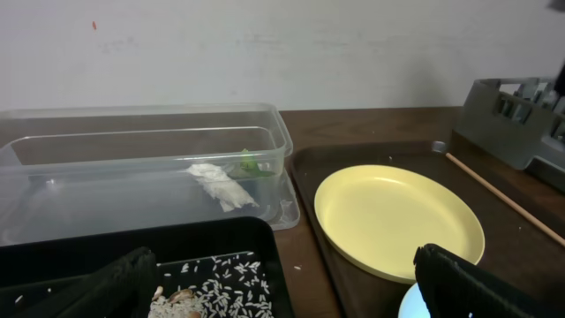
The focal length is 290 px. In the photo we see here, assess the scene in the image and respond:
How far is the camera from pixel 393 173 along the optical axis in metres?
0.41

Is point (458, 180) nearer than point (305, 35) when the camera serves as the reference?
Yes

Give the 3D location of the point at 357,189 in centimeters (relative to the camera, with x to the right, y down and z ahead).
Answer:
(9.8, 4.1, 38.9)

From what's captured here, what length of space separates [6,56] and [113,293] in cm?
62.1

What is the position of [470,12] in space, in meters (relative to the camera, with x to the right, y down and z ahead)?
(0.384, -0.302, 0.585)

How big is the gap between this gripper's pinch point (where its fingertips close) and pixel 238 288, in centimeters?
18.7

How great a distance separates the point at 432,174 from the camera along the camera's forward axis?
434mm

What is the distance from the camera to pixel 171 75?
0.54 meters

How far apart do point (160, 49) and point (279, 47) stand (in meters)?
0.22

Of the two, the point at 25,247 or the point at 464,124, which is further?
the point at 464,124

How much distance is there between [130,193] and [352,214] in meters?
0.25

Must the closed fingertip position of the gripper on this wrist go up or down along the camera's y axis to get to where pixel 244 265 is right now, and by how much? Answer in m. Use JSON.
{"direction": "down", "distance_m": 0.070}

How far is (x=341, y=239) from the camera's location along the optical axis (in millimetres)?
313

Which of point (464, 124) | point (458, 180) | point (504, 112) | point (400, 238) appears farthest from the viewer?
point (464, 124)

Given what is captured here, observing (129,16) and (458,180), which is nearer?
(458,180)

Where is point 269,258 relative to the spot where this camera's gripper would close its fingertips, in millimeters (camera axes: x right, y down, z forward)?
(-13, 57, 168)

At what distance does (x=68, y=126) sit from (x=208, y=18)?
0.965 ft

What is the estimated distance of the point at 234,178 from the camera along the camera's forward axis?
28.5 centimetres

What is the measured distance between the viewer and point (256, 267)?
10.97 inches

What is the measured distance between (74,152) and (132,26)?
0.26 m

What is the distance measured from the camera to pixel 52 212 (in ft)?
1.05

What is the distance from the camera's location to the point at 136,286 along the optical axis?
0.09 m

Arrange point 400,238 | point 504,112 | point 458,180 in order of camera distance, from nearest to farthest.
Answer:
point 400,238
point 458,180
point 504,112

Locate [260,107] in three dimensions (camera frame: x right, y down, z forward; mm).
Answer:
(-31, -67, 370)

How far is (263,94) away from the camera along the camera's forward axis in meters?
0.59

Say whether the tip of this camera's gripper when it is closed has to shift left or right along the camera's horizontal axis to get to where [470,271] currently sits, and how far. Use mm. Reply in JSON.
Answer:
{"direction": "right", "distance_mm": 49}

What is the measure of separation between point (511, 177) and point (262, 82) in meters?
0.46
